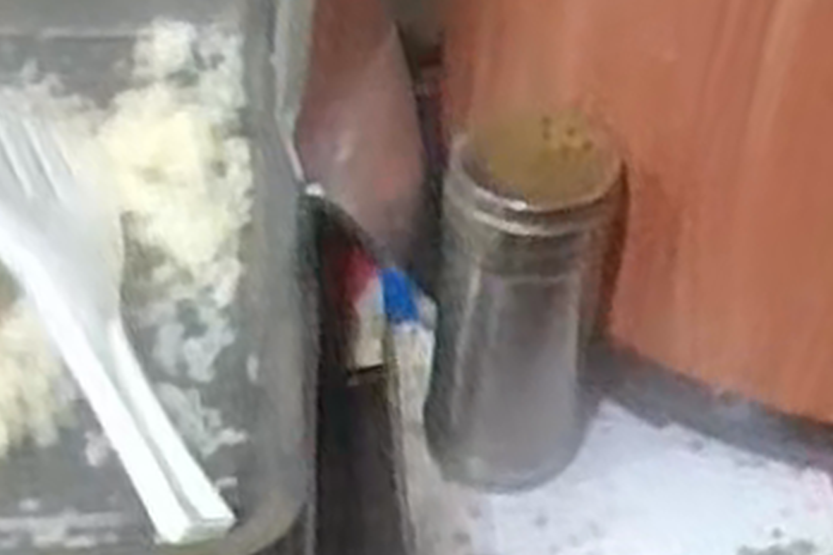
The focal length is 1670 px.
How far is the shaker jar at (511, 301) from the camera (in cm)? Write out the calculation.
Endpoints: (540, 112), (506, 492)
Physical size ≈ 14.8 cm
Size in the image = sqrt((540 - 506)^2 + (492 - 112)^2) = 382 px
Distance from the camera = focal length * physical size / size in the image = 1670 * 14.8 / 382 = 64.7 cm
